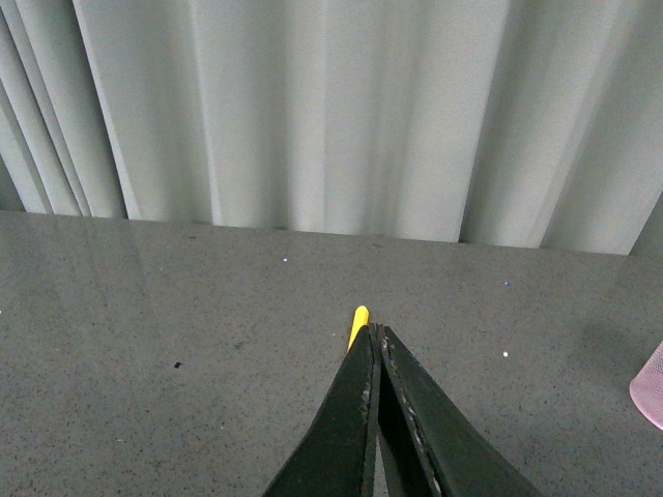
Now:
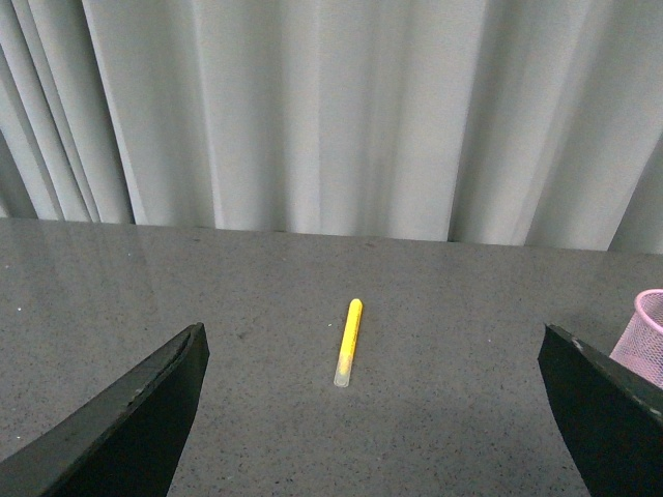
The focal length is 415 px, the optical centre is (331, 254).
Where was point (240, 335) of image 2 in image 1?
[237, 345]
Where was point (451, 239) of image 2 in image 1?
[462, 240]
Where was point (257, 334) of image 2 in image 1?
[255, 345]
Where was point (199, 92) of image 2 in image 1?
[195, 79]
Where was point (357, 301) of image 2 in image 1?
[363, 309]
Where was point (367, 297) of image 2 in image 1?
[373, 304]
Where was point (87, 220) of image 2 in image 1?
[77, 213]
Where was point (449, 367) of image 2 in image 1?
[462, 384]
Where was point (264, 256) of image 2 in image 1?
[264, 256]
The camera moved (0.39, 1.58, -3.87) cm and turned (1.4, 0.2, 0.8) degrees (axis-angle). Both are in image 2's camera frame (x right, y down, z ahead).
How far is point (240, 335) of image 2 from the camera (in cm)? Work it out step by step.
Same point in image 1: (237, 345)
Lens distortion: small
Corrected for the turn = (237, 345) rotated by (-1.4, -0.2, -0.8) degrees = (236, 357)
Disparity in y = 357 - 335 = 22 px
Pixels from centre = 357 - 254 = 103 px
Depth = (focal length * move down - pixels from centre * move ahead) / disparity = (415 * 1.58 - 103 * (-3.87)) / 22 = (655.7 - (-398.61)) / 22 = 1054.31 / 22 = 47.9 cm
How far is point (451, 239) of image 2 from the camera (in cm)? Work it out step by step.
Same point in image 1: (462, 240)
Lens distortion: small
Corrected for the turn = (462, 240) rotated by (-1.4, -0.2, -0.8) degrees = (460, 248)
Disparity in x = 460 - 451 = 9 px, too small to triangulate
Depth by eye ~ 72.2 cm
